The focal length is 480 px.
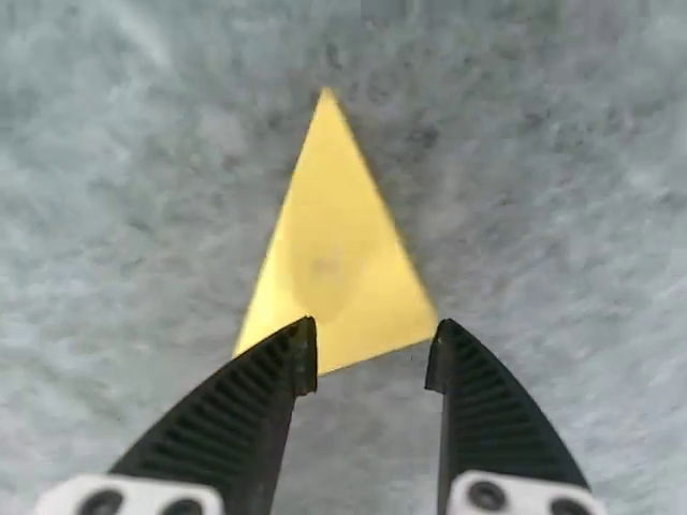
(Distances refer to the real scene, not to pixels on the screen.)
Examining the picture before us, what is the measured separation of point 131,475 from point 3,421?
12.6 centimetres

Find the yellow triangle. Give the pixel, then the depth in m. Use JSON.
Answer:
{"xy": [335, 251], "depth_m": 0.131}

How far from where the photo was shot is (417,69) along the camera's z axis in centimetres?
10.9

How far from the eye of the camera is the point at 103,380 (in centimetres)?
15.5

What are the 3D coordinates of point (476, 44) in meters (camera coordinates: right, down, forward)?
(0.027, -0.047, 0.106)

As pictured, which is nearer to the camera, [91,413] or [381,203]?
[381,203]

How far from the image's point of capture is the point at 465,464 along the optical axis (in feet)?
0.269

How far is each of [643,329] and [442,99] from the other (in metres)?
0.088

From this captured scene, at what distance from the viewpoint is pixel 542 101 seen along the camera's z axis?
11.1 cm

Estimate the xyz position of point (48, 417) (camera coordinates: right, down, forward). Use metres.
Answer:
(-0.103, 0.054, 0.164)

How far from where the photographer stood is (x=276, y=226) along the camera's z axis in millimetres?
128

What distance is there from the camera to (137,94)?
0.114m

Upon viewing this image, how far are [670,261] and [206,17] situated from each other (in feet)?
0.423

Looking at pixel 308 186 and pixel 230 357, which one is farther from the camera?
pixel 230 357

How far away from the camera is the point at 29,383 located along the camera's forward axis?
15.7cm

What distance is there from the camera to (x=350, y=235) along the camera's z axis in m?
0.129

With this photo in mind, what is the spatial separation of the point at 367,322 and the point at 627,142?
0.263 ft

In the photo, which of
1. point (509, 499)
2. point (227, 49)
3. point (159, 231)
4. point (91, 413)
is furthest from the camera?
point (91, 413)
